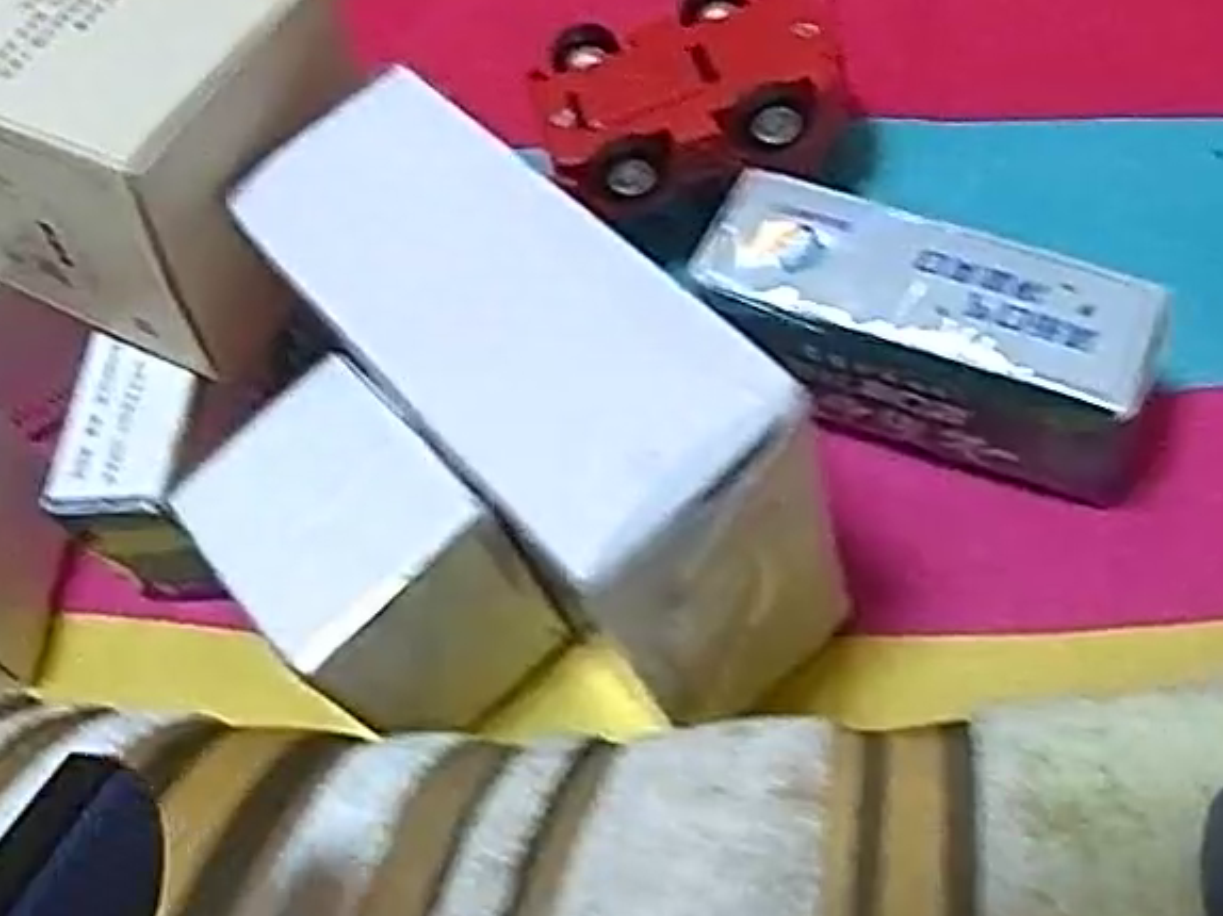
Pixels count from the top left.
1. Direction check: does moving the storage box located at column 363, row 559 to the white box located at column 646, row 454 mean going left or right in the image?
right
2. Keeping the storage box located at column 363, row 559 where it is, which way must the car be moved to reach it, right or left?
left
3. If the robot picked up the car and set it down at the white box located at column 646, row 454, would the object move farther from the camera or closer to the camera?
closer
